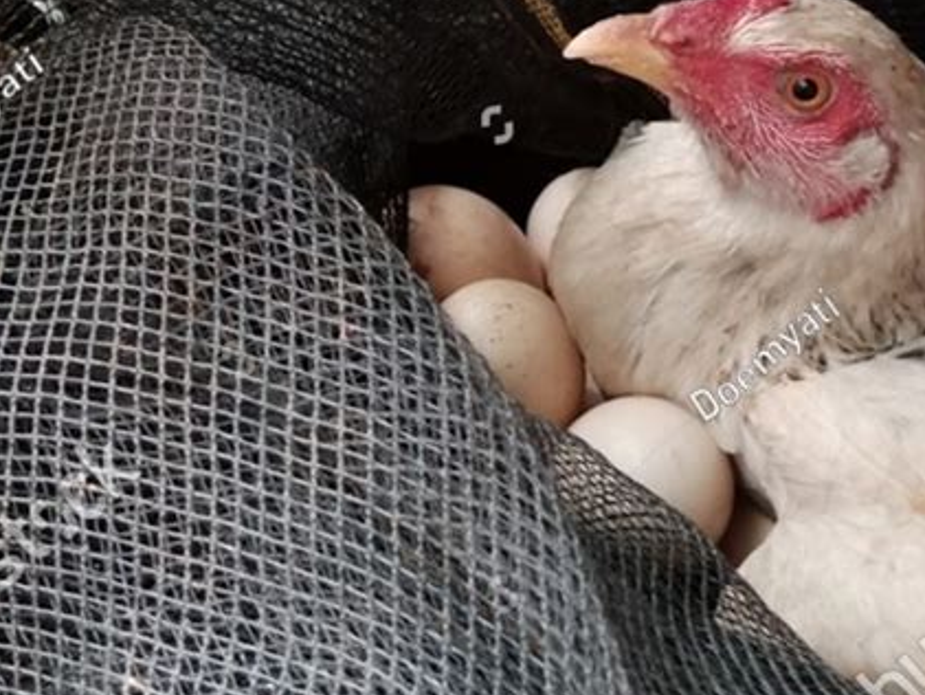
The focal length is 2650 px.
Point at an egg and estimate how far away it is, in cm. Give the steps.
Location: (662, 458)
Edges: (587, 410), (732, 509)
Size in the image = √((732 − 587)² + (509 − 410)²) = 176 px
Actual size ≈ 5.0 cm
Depth = focal length × actual size / size in the image = 2650 × 5.0 / 176 = 75.3 cm
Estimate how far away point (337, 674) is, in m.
0.582
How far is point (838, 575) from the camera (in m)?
0.703
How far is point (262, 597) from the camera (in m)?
0.594
